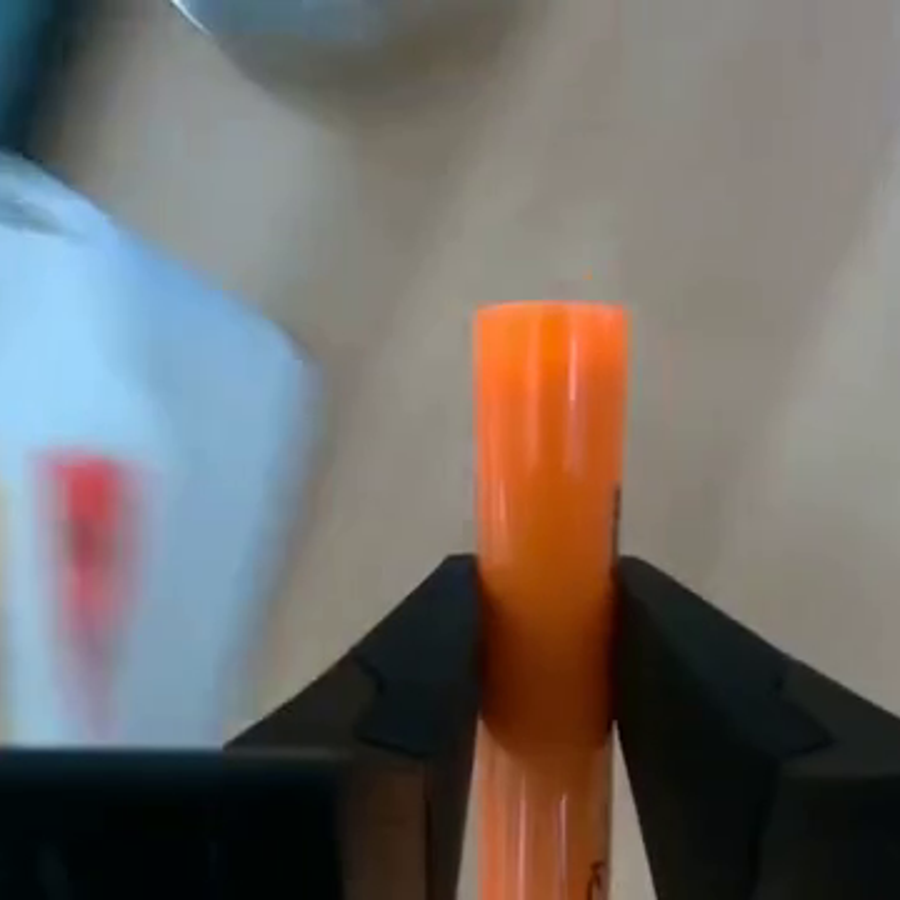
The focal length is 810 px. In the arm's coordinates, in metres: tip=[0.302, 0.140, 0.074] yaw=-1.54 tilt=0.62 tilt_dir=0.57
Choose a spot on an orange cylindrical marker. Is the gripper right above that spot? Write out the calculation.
Orange cylindrical marker: pixel (548, 488)
Going straight down, the gripper lands at: (545, 599)
Error right in the image ≈ 0.006 m
Error up in the image ≈ 0.012 m
Image right, in the arm's axes = (cos(yaw), sin(yaw)) = (cos(-1.54), sin(-1.54)) = (0.031, -1.000)
Image up, in the arm's axes = (-sin(yaw), cos(yaw)) = (1.000, 0.031)
Move = error right · image right + error up · image up = 0.006 · (0.031, -1.000) + 0.012 · (1.000, 0.031) = (0.012, -0.006) m
New position = tip + move = (0.302, 0.140) + (0.012, -0.006) = (0.314, 0.134) m
Distance to move = √(0.012² + (-0.006)²) = 0.013 m
Lined up (within 0.02 m)? 0.013 < 0.02, so yes
